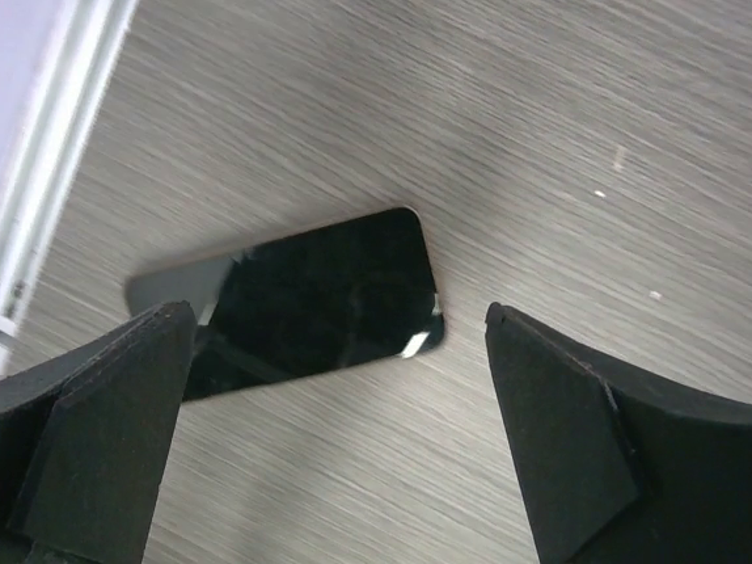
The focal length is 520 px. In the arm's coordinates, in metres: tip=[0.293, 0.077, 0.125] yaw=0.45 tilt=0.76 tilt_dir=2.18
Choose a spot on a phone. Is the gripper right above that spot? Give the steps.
Phone: pixel (337, 295)
Where the gripper would land: (373, 261)
Offset right in the image ~ -0.019 m
Offset up in the image ~ -0.018 m
Image right, in the arm's axes = (cos(yaw), sin(yaw)) = (cos(0.45), sin(0.45)) = (0.900, 0.435)
Image up, in the arm's axes = (-sin(yaw), cos(yaw)) = (-0.435, 0.900)
Move = offset right * image right + offset up * image up = -0.019 * (0.900, 0.435) + (-0.018) * (-0.435, 0.900) = (-0.009, -0.024) m
Goal = tip + move = (0.293, 0.077) + (-0.009, -0.024) = (0.284, 0.053) m
Distance to move = sqrt((-0.009)**2 + (-0.024)**2) = 0.026 m
Lined up (within 0.02 m)? 0.026 >= 0.02, so no
